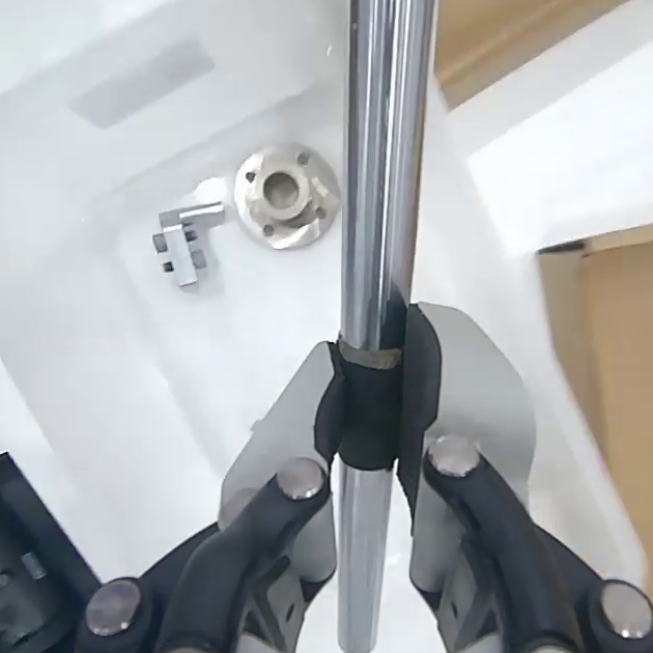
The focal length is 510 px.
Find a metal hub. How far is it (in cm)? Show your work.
Location: (285, 190)
Endpoints: (276, 145), (297, 247)
Size in pixels = sqrt((297 - 276)^2 + (247 - 145)^2) = 104 px
Real size: about 5.7 cm
Depth = focal length * real size / size in pixels = 510 * 5.7 / 104 = 28.0 cm
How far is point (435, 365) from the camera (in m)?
0.101
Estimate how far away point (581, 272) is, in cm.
23.7
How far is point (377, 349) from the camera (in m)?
0.120
